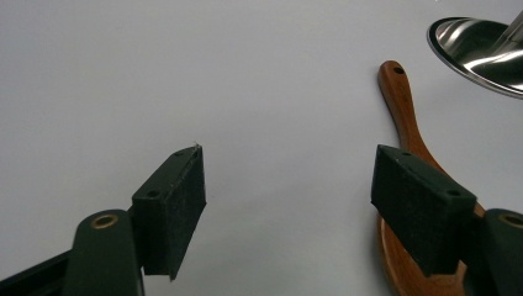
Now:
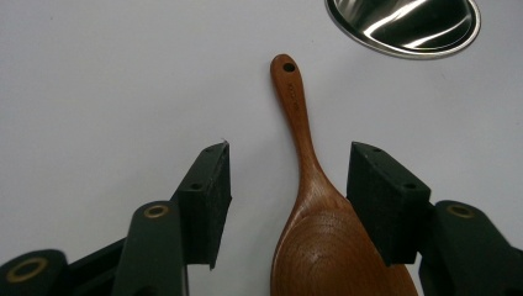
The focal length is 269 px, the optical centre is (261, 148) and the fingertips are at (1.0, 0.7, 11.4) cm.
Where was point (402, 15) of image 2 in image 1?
[505, 59]
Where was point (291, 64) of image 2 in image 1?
[400, 69]
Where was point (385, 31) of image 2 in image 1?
[485, 68]
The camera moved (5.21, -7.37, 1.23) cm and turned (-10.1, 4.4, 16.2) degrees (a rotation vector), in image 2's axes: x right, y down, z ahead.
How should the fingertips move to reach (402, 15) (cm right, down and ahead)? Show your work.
Match in image 1: (505, 59)
Lens distortion: small
Without the rotation = (505, 59) rotated by (10.1, -4.4, -16.2) degrees = (450, -56)
Shift in y = -56 - 15 = -71 px
Pixels from centre = -56 - 148 = -204 px
Depth = (focal length * move down - pixels from centre * move ahead) / shift = (269 * (-7.37) - (-204) * 1.23) / (-71) = (-1982.53 - (-250.92)) / (-71) = -1731.61 / (-71) = 24.4 cm
Right of the camera ≈ 13.0 cm
Down from the camera ≈ -12.2 cm
Offset = (right, down, depth) - fingertips = (13.0, -12.2, 24.4) - (1.0, 0.7, 11.4) = (12.0, -12.9, 13.0) cm
Would closing now pinch that exact spot? no
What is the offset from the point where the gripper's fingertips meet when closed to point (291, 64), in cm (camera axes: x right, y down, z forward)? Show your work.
Match in image 1: (400, 69)
Lens distortion: small
Without the rotation = (400, 69) rotated by (10.1, -4.4, -16.2) degrees = (350, -17)
Shift in y = -17 - 64 = -81 px
Pixels from centre = -17 - 148 = -165 px
Depth = (focal length * move down - pixels from centre * move ahead) / shift = (269 * (-7.37) - (-165) * 1.23) / (-81) = (-1982.53 - (-202.95)) / (-81) = -1779.58 / (-81) = 22.0 cm
Right of the camera = (x - centre x) * depth / focal length = (291 - 261) * 22.0 / 269 = 2.5 cm
Down from the camera = (y - centre y) * depth / focal length = (64 - 148) * 22.0 / 269 = -6.9 cm
Offset = (right, down, depth) - fingertips = (2.5, -6.9, 22.0) - (1.0, 0.7, 11.4) = (1.5, -7.6, 10.6) cm
Would closing now pinch that exact spot? no
